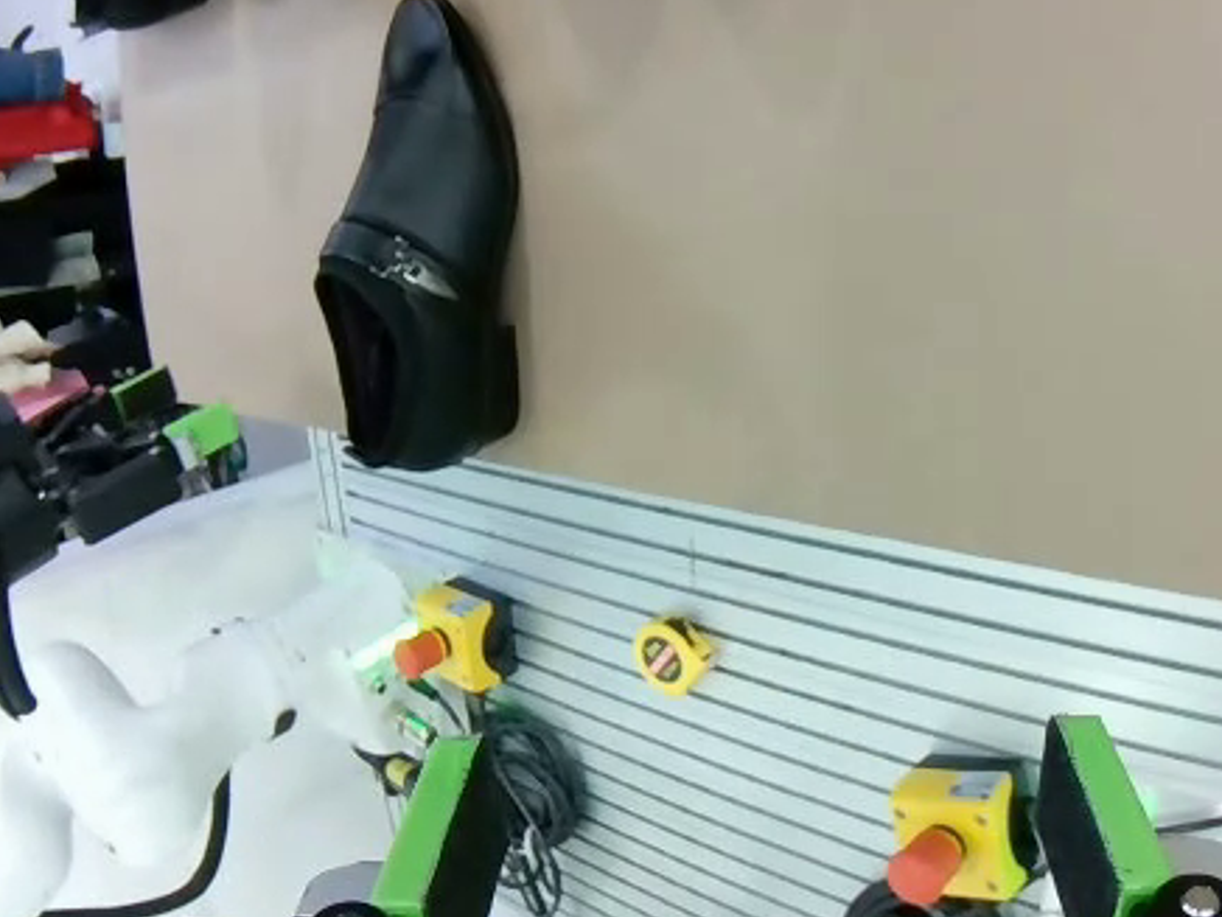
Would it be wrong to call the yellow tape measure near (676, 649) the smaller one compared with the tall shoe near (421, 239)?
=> No
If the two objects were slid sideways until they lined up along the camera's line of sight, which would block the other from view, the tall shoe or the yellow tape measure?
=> The tall shoe
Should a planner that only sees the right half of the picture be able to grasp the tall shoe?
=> No
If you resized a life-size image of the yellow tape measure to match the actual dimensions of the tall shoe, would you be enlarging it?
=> Yes
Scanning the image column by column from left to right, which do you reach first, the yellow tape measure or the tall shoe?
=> The tall shoe
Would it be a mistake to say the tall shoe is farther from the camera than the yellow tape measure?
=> Yes
